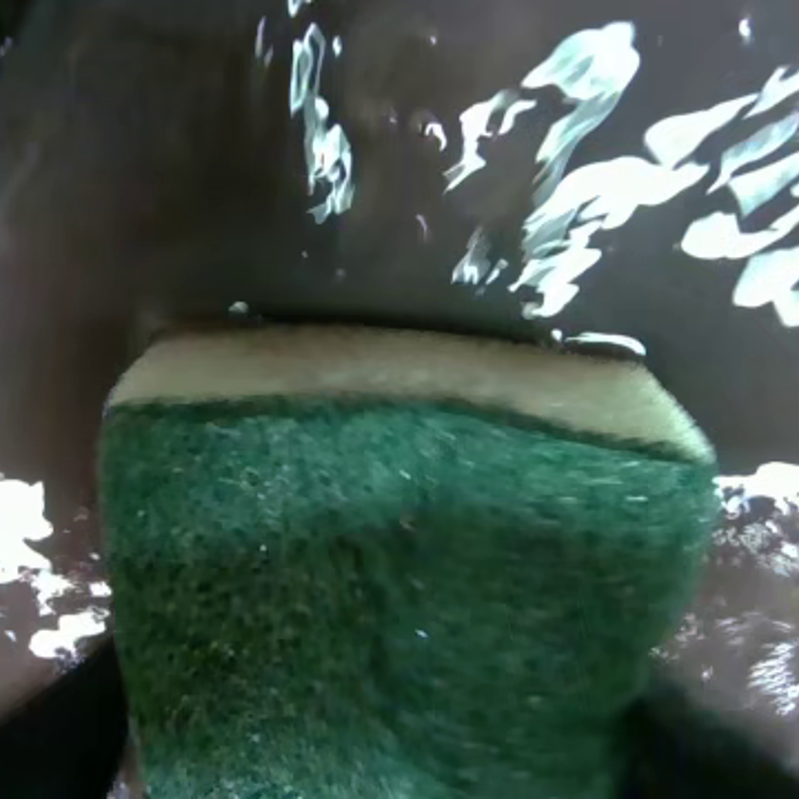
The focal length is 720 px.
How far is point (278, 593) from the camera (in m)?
0.072
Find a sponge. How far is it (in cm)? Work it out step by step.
Pixel: (411, 507)
Opposite edges: (109, 562), (698, 562)
Span in pixels = 698 - 109 = 589 px
Actual span: about 5.8 cm
Depth = focal length * actual span / span in pixels = 720 * 5.8 / 589 = 7.1 cm
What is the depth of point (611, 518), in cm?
6.9
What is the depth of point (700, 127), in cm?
7.8
